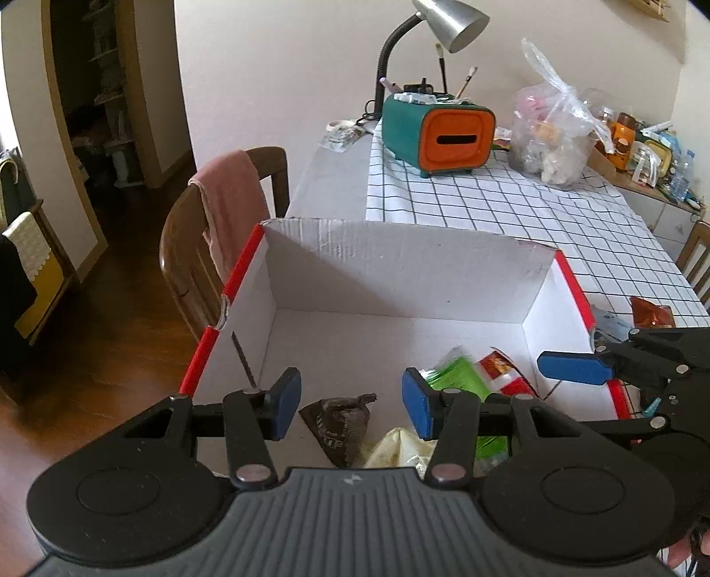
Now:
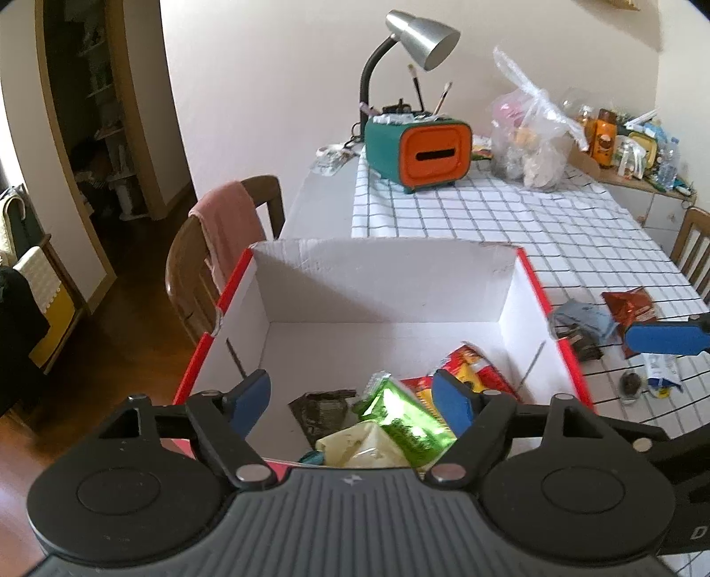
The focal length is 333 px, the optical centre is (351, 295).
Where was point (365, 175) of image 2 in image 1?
[379, 155]
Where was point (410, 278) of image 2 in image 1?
[438, 271]
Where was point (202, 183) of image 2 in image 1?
[202, 152]
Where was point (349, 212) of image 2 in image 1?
[362, 192]
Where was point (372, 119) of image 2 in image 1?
[392, 96]
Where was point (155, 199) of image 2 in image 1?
[152, 167]
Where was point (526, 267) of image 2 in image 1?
[565, 271]
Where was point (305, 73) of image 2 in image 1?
[321, 45]
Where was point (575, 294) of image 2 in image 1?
[595, 300]
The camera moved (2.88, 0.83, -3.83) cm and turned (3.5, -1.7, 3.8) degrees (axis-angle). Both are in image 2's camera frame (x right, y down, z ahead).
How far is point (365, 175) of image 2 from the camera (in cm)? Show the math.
Same point in image 1: (379, 155)
Lens distortion: too large to triangulate
Estimated depth ≈ 68.9 cm
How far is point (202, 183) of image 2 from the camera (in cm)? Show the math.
Same point in image 1: (202, 152)
Lens distortion: too large to triangulate
Estimated depth ≈ 107.0 cm
